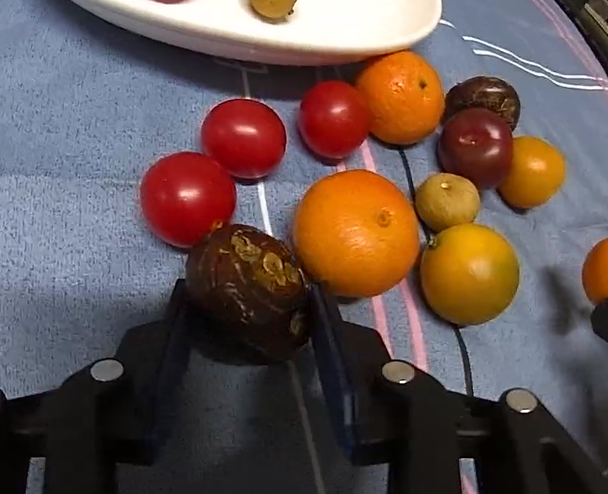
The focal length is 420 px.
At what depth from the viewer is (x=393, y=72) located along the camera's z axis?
164 millimetres

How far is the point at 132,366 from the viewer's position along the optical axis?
0.269 ft

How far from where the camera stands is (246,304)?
4.11 inches

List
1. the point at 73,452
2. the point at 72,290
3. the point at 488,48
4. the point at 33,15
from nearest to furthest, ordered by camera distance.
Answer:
the point at 73,452 → the point at 72,290 → the point at 33,15 → the point at 488,48

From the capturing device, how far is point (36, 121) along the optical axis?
5.06 inches

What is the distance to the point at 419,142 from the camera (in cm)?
19.5

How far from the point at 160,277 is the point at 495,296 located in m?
0.12

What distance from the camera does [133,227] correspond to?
129 millimetres

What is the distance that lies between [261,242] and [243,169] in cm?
4.0

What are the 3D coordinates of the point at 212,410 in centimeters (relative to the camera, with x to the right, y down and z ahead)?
(-2.6, 5.0, 11.7)

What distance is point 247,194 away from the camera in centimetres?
15.1

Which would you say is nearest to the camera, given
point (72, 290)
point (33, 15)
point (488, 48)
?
point (72, 290)

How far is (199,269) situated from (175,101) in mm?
83

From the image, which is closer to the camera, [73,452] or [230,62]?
[73,452]

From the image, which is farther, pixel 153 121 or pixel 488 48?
pixel 488 48

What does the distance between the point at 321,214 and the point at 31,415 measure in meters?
0.10

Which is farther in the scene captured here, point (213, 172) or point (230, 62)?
point (230, 62)

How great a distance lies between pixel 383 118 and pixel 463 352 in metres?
0.10

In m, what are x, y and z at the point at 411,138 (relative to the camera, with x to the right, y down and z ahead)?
(0.049, -0.047, 0.179)

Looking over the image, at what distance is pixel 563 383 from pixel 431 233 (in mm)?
108

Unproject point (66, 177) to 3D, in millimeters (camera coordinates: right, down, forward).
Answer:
(-81, -22, 125)

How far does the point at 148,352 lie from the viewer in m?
0.09

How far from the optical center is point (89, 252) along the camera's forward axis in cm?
12.1
